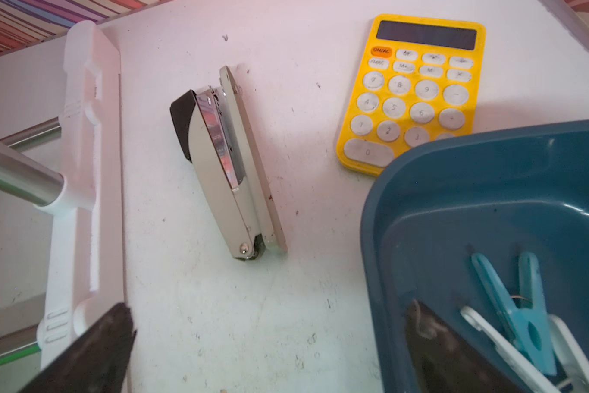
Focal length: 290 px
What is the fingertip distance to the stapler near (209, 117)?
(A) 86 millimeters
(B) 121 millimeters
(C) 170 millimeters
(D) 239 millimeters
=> (C) 170 millimeters
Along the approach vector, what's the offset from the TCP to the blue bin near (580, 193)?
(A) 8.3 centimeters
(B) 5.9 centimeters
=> (A) 8.3 centimeters
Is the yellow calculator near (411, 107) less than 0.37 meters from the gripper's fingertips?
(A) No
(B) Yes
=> (B) Yes
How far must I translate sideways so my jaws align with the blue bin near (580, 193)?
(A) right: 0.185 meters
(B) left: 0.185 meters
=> (A) right: 0.185 meters
